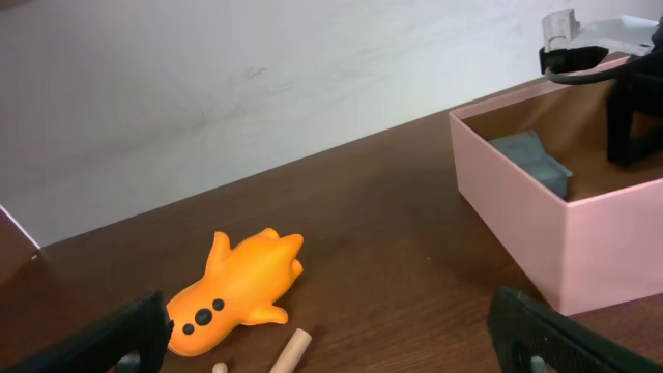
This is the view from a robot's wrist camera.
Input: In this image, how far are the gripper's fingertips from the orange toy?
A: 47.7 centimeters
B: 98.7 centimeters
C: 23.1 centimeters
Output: C
